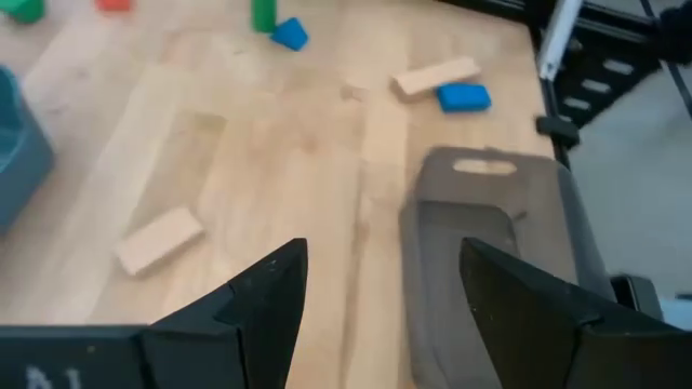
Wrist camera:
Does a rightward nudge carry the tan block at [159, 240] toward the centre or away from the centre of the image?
toward the centre
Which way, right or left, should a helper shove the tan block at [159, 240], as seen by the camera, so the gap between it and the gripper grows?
left
